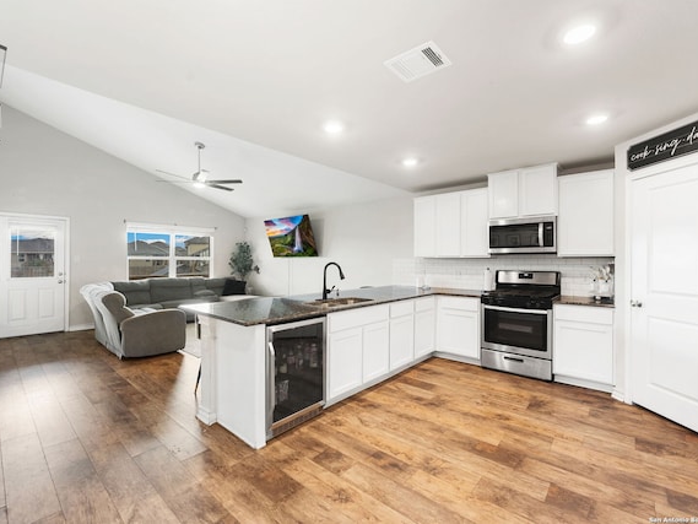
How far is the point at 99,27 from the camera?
1.71 metres

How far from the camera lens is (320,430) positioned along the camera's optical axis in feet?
8.46

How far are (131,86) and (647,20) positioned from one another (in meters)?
2.92

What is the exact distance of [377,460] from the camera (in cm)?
216

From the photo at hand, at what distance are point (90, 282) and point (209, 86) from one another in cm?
626

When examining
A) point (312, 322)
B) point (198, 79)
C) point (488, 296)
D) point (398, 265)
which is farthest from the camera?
point (398, 265)

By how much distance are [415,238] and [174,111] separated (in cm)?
334

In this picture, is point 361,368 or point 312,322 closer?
point 312,322

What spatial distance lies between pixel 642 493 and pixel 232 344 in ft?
8.92

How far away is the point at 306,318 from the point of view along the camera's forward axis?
264 centimetres

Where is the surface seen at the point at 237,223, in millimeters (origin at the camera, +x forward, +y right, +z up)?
(9055, -2996, 1029)

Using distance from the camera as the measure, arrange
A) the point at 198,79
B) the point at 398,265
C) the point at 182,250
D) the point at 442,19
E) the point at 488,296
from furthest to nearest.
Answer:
the point at 182,250 → the point at 398,265 → the point at 488,296 → the point at 198,79 → the point at 442,19

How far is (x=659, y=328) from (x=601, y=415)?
0.89 meters

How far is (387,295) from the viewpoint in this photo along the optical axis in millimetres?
3849

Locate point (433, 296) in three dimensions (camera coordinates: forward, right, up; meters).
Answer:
(4.31, 1.13, -0.45)

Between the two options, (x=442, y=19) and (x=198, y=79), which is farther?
(x=198, y=79)

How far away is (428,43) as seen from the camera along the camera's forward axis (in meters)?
1.70

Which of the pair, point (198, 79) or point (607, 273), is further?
point (607, 273)

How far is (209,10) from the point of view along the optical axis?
1.55m

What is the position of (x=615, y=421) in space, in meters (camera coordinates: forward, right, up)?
(2.62, 2.20, -1.31)

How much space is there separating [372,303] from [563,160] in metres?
2.65

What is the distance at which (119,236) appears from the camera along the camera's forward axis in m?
7.06

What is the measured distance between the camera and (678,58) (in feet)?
5.75
